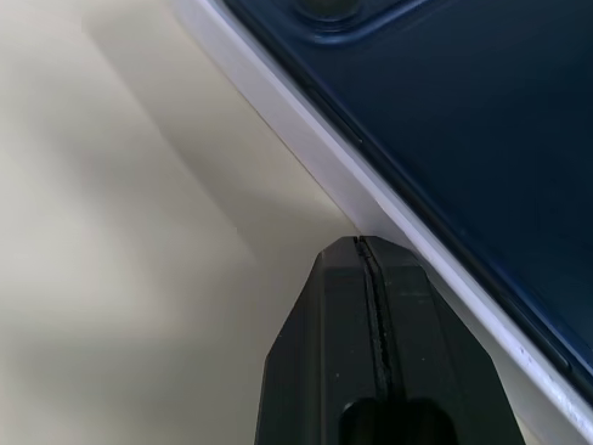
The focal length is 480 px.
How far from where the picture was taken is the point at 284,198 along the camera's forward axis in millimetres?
111

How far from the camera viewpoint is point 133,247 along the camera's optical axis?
105 millimetres

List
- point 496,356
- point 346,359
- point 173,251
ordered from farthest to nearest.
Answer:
point 173,251 > point 496,356 > point 346,359

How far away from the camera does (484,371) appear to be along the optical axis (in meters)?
0.061

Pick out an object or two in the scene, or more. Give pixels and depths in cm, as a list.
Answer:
- box [292, 140]: 10.7 cm

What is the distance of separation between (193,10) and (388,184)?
64 millimetres

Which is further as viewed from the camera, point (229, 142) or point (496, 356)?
point (229, 142)

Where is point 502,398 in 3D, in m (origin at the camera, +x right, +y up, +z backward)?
(0.026, -0.022, -0.059)

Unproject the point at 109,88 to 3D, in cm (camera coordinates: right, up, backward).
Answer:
(-4.7, 3.4, -12.2)

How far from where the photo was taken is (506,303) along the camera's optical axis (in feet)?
0.263

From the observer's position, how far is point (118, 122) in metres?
0.118

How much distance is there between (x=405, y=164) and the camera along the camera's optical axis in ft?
0.291

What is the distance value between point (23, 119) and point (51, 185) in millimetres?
21

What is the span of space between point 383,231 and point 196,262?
1.60 inches

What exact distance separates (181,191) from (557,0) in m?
0.098

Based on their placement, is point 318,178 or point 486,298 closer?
point 486,298

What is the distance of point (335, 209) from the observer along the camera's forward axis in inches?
4.33

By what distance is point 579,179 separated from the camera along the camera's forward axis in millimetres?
89
